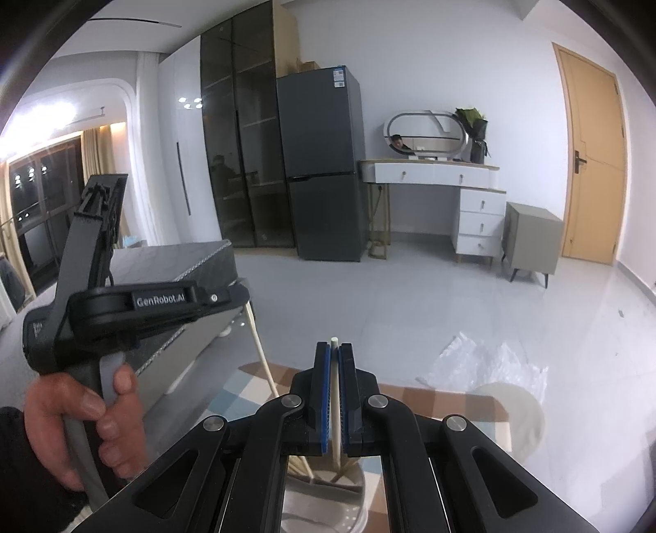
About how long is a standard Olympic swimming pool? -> An Olympic swimming pool is 50 metres long.
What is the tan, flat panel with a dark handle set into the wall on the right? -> It is a closed door.
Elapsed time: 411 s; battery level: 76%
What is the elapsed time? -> 411 s
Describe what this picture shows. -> A wide-angle view of a bright room with a fridge, cabinets, a dressing table and a door, with black gripper jaws in front and a hand holding another gripper on the left.
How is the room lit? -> Brightly, by indoor lighting
How far would I have to move to get from the spot at (434, 331) to the dark grey fridge seen at (323, 163) in a straight line? Report lengths in m. Return JSON. -> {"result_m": 1.22}
